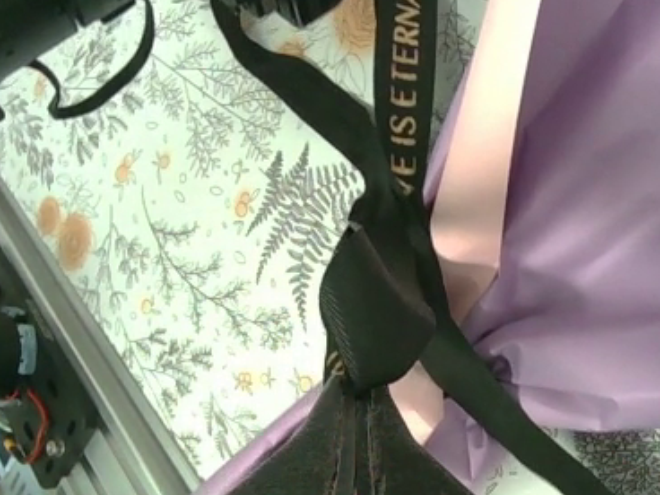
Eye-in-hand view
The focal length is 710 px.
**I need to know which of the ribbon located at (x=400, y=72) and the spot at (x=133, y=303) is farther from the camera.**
spot at (x=133, y=303)

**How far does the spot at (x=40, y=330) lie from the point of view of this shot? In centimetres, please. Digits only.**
49.5

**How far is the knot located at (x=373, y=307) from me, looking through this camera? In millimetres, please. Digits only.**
139

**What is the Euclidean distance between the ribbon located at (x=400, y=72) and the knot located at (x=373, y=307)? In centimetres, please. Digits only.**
17.1

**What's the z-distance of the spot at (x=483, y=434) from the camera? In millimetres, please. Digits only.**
251

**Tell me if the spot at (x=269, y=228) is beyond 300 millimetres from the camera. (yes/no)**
Yes.

